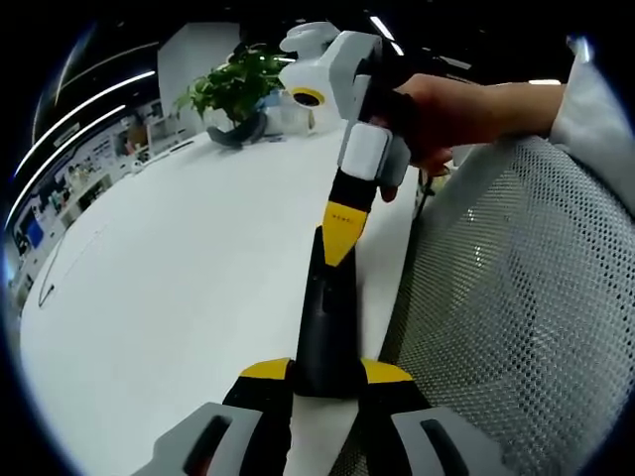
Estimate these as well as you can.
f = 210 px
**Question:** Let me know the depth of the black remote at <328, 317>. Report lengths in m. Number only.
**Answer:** 0.126

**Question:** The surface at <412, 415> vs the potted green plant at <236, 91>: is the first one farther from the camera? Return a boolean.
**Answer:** False

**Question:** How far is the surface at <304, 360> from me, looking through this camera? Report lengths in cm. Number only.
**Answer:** 10.9

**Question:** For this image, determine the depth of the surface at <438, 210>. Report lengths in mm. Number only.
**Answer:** 187

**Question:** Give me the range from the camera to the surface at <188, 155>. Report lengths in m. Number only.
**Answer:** 0.521

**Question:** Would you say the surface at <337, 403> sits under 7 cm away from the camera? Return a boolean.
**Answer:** False

